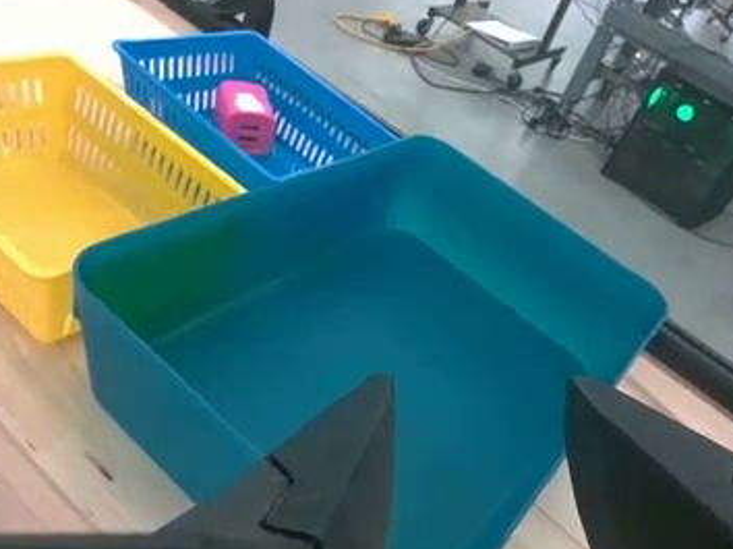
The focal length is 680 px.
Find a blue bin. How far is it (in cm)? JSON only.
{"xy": [382, 268], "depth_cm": 42.2}
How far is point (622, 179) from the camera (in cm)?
286.3
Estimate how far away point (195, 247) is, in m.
0.304
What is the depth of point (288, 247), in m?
0.370
